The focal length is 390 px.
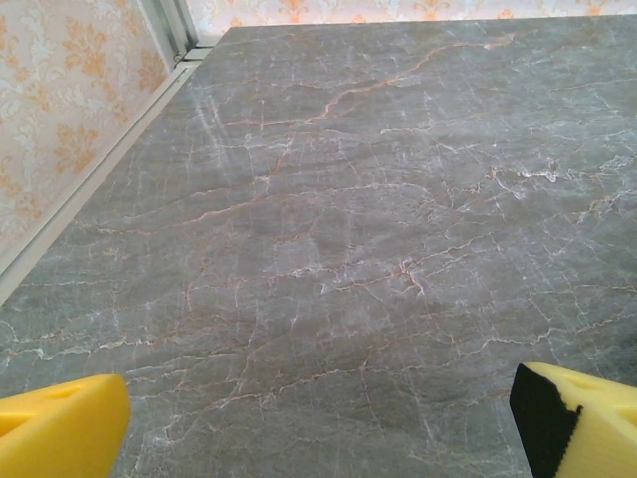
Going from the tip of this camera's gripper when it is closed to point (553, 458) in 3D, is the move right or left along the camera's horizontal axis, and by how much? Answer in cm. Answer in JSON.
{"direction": "right", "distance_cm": 4.8}

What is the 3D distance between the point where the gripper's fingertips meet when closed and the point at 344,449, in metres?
0.08

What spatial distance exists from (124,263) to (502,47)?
1.112 ft

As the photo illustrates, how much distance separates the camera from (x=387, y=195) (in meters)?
0.24

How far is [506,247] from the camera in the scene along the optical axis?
0.663 ft

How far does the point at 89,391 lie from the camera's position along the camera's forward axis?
82 millimetres

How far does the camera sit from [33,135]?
325mm

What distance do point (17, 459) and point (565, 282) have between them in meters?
0.21

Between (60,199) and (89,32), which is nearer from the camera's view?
(60,199)

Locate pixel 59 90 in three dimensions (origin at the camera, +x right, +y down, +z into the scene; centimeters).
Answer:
(-22.5, -13.3, 34.3)

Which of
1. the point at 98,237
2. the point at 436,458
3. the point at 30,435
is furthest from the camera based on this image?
the point at 98,237

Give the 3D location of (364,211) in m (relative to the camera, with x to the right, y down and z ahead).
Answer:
(0.030, -0.017, 0.231)

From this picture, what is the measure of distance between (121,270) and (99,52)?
0.880 ft

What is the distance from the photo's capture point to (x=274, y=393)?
0.17 metres

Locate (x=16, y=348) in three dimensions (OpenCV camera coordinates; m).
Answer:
(-0.156, 0.057, 0.203)

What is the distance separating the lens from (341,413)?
16.1 cm

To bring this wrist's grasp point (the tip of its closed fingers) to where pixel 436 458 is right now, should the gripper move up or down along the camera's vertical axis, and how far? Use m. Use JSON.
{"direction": "down", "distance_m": 0.048}

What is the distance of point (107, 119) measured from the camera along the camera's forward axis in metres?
0.40

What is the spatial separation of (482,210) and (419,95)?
125mm

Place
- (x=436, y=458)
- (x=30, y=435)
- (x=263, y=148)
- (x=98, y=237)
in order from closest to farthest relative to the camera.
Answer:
(x=30, y=435), (x=436, y=458), (x=98, y=237), (x=263, y=148)

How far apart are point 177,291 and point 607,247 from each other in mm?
223

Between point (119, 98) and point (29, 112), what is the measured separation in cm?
10.3

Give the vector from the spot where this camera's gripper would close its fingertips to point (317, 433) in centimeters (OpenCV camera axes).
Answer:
(0.0, 4.4, 6.4)

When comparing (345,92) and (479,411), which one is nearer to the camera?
(479,411)

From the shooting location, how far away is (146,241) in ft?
0.79

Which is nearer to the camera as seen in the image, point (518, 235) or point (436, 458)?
point (436, 458)

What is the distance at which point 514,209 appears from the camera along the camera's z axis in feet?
0.71
